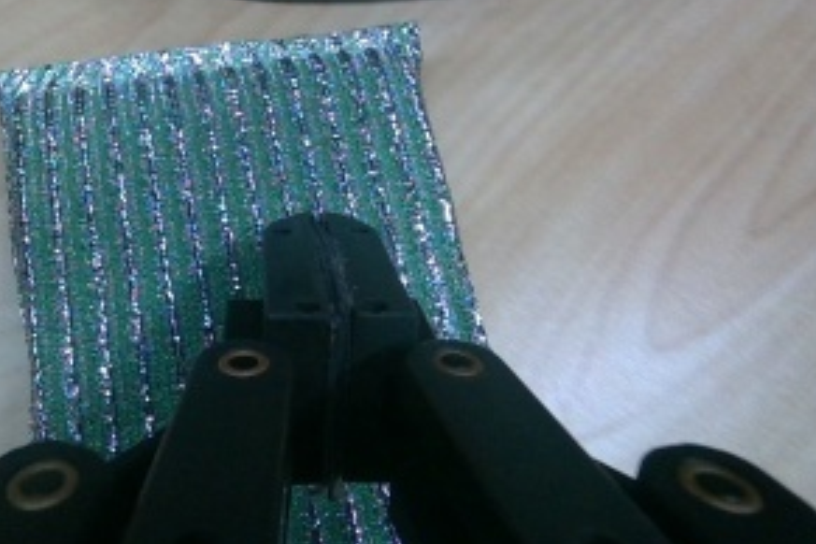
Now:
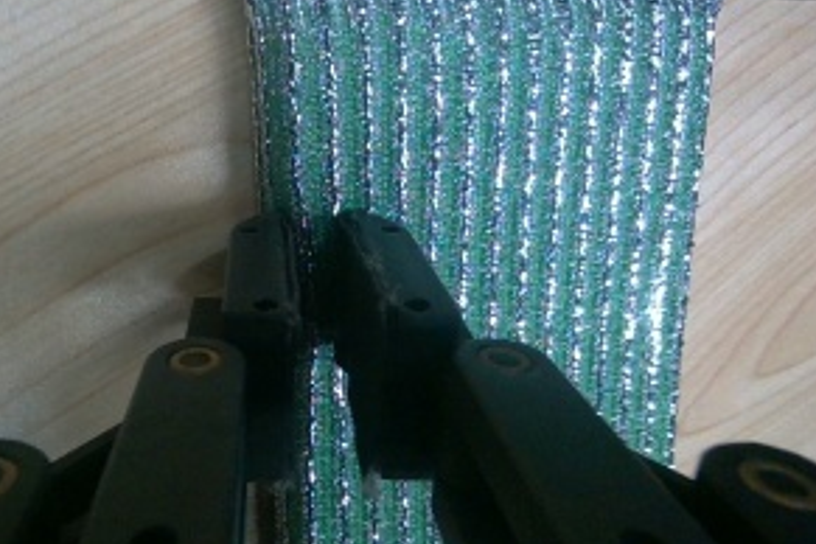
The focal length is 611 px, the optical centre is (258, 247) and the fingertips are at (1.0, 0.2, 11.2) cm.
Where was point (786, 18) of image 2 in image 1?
[479, 5]
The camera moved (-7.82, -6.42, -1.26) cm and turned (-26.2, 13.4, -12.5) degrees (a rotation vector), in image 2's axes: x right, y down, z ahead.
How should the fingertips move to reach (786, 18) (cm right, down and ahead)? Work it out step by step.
Match in image 1: (479, 5)
Lens distortion: small
With the camera's turn undone = (479, 5) rotated by (26.2, -13.4, 12.5) degrees = (465, -320)
Disparity in y = -320 - 18 = -338 px
Pixels from centre = -320 - 247 = -567 px
Depth = (focal length * move down - pixels from centre * move ahead) / disparity = (611 * (-6.42) - (-567) * (-1.26)) / (-338) = (-3922.62 - 714.42) / (-338) = -4637.04 / (-338) = 13.7 cm
Right of the camera: about 12.0 cm
Down from the camera: about -5.2 cm
Offset = (right, down, depth) - fingertips = (12.0, -5.2, 13.7) - (1.0, 0.2, 11.2) = (11.0, -5.4, 2.5) cm
Between the fingers? no
